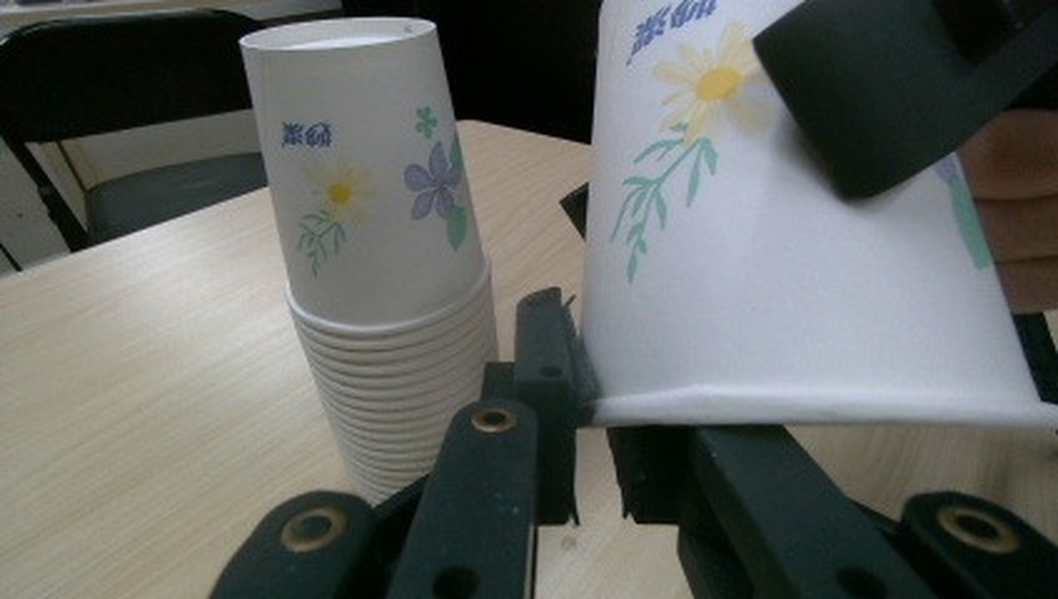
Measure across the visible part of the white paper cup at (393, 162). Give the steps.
Real size ~ 5.6 cm
Edge pixels: (271, 188), (459, 148)
Size in pixels = sqrt((459 - 271)**2 + (188 - 148)**2) = 192 px
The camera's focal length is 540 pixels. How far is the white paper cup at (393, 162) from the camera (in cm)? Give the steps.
Distance from the camera = focal length * real size / size in pixels = 540 * 5.6 / 192 = 15.8 cm
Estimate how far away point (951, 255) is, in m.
0.072
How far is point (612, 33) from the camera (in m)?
0.094
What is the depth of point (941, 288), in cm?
7.1
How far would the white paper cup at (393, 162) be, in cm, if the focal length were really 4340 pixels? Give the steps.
Distance from the camera = focal length * real size / size in pixels = 4340 * 5.6 / 192 = 126.6 cm
